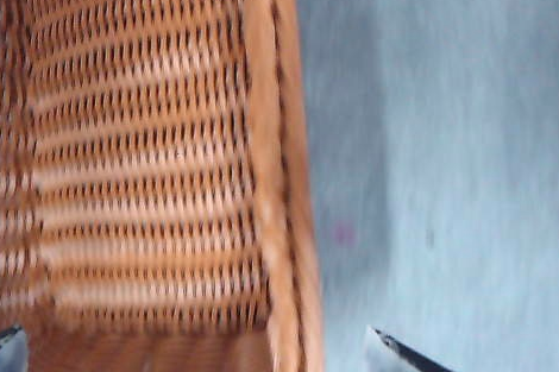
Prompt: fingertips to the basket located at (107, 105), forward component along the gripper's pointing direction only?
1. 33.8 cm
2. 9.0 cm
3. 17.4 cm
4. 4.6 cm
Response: 3. 17.4 cm

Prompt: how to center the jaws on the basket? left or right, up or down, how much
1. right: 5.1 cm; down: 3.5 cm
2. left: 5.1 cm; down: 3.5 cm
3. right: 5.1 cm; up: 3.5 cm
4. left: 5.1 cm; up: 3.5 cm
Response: 4. left: 5.1 cm; up: 3.5 cm

